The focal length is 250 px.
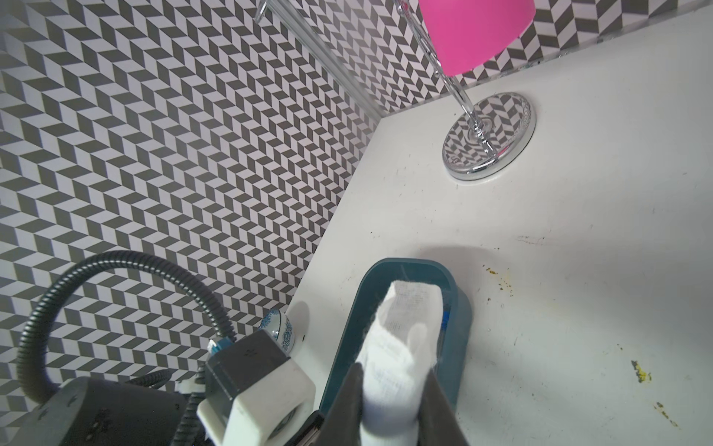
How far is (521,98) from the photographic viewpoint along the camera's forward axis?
38.3cm

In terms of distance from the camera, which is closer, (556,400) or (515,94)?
(556,400)

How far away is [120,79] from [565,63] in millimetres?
733

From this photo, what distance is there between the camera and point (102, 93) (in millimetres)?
424

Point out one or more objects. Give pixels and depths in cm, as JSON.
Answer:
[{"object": "white tissue", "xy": [401, 340], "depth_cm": 7.4}]

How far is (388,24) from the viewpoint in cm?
50.4

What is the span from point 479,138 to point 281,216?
48.0 centimetres

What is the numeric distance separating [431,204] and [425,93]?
311mm

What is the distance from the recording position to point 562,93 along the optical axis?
35.4 centimetres

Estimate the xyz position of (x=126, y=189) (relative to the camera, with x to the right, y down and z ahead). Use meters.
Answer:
(-0.455, -0.074, 0.458)

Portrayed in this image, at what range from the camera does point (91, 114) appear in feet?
1.379

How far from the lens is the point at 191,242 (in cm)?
53.0

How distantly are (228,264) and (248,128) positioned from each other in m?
0.296

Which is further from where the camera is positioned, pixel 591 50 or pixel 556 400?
pixel 591 50

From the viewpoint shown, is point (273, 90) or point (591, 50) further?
point (273, 90)

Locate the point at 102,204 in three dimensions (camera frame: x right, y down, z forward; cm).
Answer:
(-48.2, -4.7, 44.2)

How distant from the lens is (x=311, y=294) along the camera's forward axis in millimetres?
563

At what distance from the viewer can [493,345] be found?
0.886 feet
